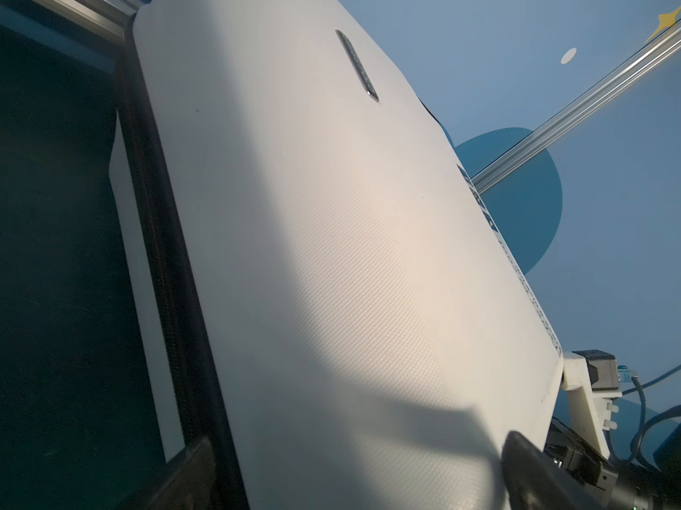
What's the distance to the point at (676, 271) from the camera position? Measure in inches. 19.8 inches.
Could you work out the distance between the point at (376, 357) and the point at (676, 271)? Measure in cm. 75.8 centimeters.
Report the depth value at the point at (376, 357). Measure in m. 0.086 meters.
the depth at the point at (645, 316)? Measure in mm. 523 millimeters.
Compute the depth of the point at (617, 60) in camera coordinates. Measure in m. 0.558 meters.
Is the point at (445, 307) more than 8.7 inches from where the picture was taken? No.
